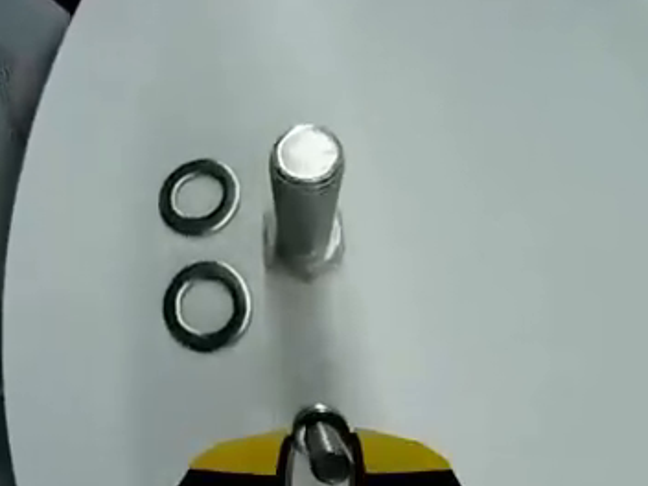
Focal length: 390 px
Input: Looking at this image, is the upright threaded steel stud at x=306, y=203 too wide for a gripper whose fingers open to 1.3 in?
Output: No.
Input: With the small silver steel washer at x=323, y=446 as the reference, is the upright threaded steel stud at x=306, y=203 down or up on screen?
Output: Up.
